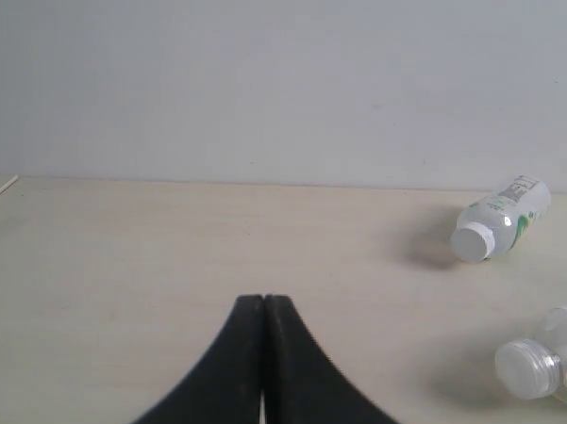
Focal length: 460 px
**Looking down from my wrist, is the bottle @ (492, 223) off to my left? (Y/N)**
N.

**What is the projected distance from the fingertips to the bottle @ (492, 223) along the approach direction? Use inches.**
Around 14.1 in to go.

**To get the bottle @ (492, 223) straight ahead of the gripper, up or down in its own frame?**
For pointing at the bottle @ (492, 223), the required vertical shift in the tool frame is down.

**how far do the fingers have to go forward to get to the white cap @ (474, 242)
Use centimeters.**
34.4 cm ahead.

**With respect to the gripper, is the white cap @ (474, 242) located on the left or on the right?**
The white cap @ (474, 242)? right.

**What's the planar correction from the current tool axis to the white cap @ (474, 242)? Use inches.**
It's 8.6 in to the right and 5.4 in down in the gripper's frame.

